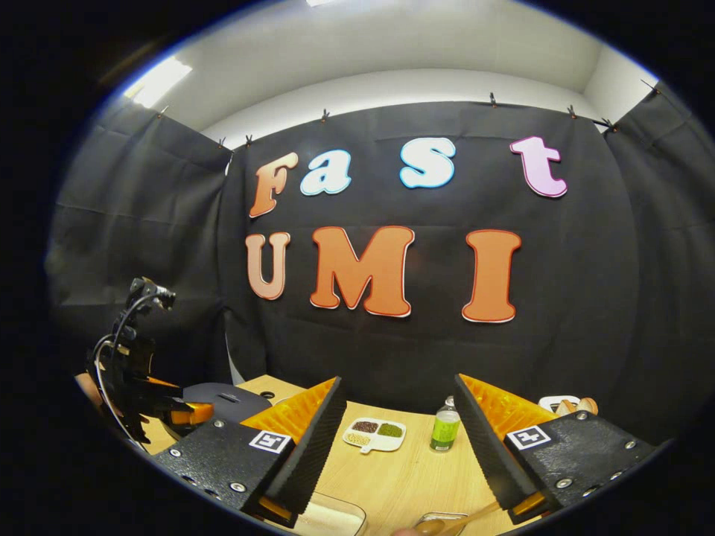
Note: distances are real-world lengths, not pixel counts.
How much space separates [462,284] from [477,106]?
2.559 ft

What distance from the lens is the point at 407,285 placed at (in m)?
0.679

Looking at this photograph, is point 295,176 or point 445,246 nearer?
point 445,246

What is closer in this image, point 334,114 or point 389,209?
point 389,209

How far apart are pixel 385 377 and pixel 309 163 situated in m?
0.946

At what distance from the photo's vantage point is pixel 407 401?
2.142 ft

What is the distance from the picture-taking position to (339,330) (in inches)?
30.28

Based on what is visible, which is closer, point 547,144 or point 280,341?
point 547,144

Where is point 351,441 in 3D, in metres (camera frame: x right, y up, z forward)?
(-0.039, -0.496, 0.451)

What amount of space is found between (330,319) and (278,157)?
84.7 cm

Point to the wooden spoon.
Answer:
(450, 522)

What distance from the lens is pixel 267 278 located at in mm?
910

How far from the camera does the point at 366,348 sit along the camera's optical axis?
2.377 feet

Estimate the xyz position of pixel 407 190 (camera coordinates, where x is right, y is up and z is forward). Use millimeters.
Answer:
(151, 277, 699)

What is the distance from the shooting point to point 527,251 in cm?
53.7

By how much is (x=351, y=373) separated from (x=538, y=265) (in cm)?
71.7

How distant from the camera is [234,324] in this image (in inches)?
38.94

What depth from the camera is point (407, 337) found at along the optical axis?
66.9 centimetres
